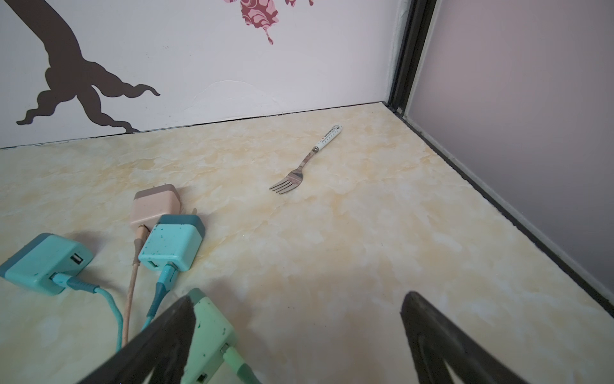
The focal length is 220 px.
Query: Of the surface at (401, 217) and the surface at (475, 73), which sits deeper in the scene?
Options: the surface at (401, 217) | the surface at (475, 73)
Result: the surface at (475, 73)
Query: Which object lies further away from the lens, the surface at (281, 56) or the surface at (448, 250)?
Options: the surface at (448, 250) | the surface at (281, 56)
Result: the surface at (281, 56)
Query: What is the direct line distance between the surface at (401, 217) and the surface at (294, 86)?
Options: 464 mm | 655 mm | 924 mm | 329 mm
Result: 329 mm
